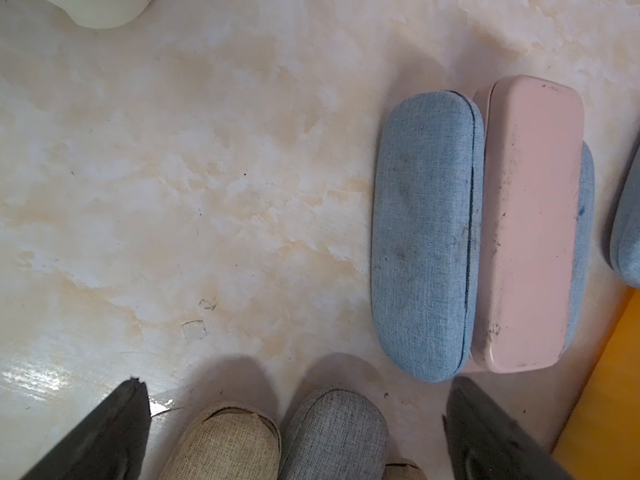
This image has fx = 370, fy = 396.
The pink case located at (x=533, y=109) — how much sideways and how much up or down to line up (inches)? A rough figure will do. Digits only. Positive means left and up.
(-5, +1)
Give me the range from the camera to the pink case. Measure in inches. A rough figure will do. Digits only.
8
